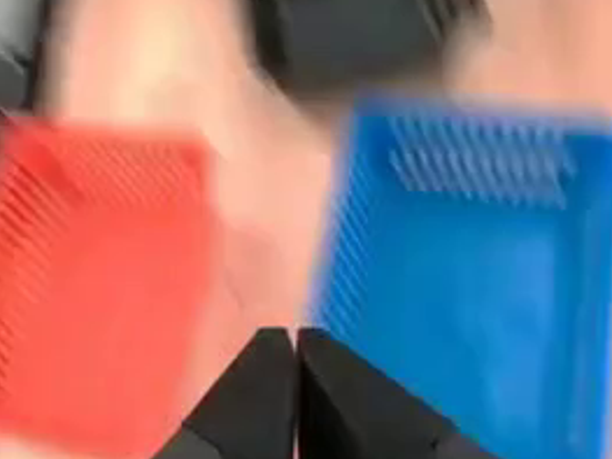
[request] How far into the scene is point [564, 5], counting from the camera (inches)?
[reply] 16.7 inches
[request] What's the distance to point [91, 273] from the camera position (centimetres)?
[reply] 39.8 centimetres
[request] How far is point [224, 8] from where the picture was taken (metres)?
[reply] 0.455 metres
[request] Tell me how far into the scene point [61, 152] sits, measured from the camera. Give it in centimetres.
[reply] 38.3 centimetres
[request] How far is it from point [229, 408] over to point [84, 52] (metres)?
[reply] 0.423 metres
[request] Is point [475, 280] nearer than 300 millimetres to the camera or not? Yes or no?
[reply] no
